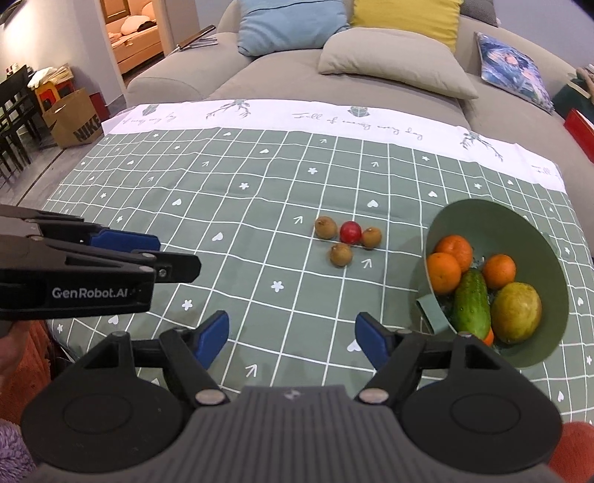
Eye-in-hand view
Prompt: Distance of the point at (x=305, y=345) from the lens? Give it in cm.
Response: 27cm

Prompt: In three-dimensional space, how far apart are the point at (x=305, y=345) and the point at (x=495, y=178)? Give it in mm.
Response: 452mm

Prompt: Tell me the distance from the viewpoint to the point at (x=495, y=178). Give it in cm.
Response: 41cm

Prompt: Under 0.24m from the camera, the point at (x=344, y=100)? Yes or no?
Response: no

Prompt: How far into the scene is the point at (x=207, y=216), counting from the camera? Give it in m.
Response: 0.38m

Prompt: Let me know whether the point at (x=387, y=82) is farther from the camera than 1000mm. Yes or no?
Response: no

